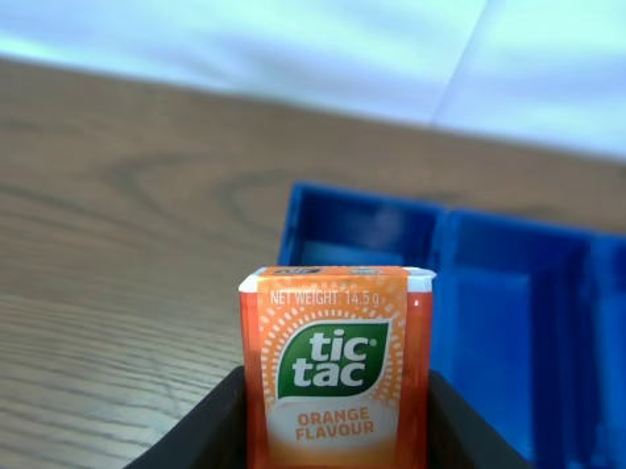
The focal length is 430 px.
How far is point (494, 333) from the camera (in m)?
0.32
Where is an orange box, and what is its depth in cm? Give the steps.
Pixel: (335, 320)
Endpoints: (245, 370), (427, 370)
Size in the image = 427 - 245 = 182 px
Actual size ≈ 3.1 cm
Distance = focal length · actual size / size in the image = 430 · 3.1 / 182 = 7.3 cm
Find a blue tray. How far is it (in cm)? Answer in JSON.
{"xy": [593, 349], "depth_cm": 24.8}
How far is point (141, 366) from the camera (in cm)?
29.9
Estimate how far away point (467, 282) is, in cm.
33.5
